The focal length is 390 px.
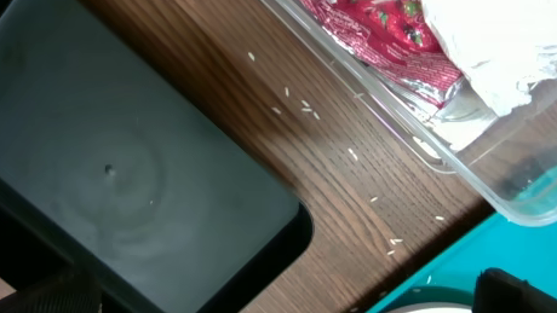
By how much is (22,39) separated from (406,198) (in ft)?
0.979

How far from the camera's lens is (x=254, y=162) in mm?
288

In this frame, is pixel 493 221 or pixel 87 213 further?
pixel 87 213

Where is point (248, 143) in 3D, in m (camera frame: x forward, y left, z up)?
(0.287, 0.021, 0.010)

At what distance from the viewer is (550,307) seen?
7.2cm

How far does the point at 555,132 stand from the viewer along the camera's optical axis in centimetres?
26.9

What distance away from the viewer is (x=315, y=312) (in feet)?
1.042

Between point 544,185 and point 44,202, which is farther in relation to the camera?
point 44,202

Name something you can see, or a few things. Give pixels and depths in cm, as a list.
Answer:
- black tray (118, 168): 29.6 cm
- red wrapper (371, 24): 23.2 cm

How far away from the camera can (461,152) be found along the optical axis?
0.898 feet

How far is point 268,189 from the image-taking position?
29.3 cm

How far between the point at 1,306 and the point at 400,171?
25.4cm

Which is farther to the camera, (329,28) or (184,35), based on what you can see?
(184,35)

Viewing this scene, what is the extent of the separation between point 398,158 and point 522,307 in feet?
0.692

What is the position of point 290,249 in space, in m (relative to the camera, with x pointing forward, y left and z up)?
(0.299, -0.009, -0.070)

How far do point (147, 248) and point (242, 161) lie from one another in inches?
4.13

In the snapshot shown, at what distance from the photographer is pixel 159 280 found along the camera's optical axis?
1.041 ft

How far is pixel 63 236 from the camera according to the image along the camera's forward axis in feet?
1.027
